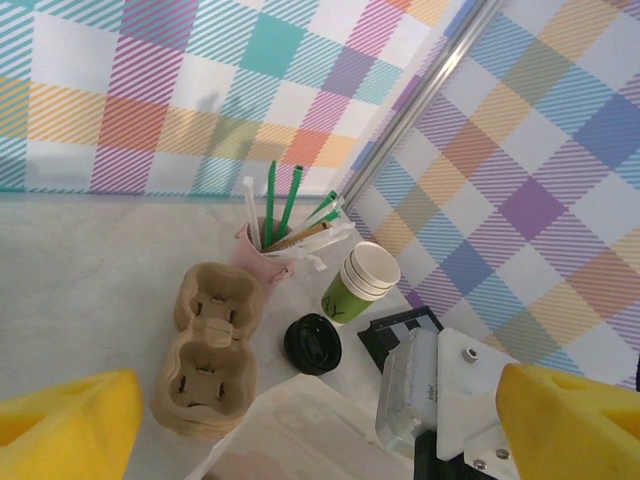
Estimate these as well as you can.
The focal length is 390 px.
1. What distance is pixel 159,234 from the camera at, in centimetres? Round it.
64
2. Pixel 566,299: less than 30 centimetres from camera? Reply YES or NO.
NO
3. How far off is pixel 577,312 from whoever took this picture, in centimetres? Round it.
68
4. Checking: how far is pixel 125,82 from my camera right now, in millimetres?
542
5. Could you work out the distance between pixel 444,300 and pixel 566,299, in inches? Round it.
9
